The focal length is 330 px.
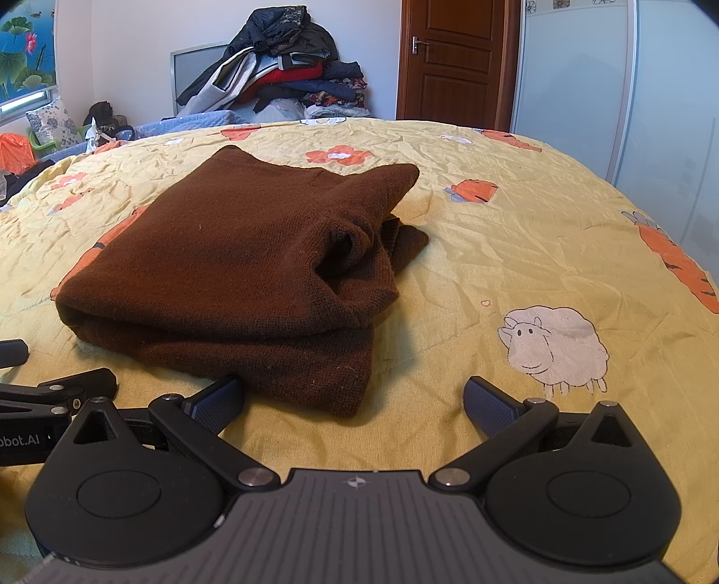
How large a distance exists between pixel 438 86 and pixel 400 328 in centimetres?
254.3

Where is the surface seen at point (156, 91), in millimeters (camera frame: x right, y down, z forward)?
(-1631, -1712, 1974)

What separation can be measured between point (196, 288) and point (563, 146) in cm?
121.7

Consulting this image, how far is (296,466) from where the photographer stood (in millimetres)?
115

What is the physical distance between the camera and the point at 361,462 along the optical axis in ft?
0.386

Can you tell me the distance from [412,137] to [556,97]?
821mm

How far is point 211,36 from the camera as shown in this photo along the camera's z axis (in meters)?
1.748

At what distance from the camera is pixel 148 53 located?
1.741 m

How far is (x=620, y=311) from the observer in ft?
0.608

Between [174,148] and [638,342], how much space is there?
0.727m

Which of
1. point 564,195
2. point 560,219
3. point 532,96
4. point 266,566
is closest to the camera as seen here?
point 266,566

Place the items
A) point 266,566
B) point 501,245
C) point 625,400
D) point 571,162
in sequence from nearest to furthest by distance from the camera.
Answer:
1. point 266,566
2. point 625,400
3. point 501,245
4. point 571,162

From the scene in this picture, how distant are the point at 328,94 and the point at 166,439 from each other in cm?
211.7

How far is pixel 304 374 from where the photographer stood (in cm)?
13.2

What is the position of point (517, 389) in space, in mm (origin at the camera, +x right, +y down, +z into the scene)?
(78, 43, 144)

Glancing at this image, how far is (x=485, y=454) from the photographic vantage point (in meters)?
0.063

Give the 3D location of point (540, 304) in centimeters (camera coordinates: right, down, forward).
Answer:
(11.8, 0.3, 19.1)

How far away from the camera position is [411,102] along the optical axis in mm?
2138

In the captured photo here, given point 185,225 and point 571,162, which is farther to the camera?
point 571,162

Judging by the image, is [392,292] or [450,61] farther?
[450,61]

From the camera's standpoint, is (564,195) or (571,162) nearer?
(564,195)

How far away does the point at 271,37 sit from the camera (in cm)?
150.2

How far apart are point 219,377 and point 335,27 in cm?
255.4
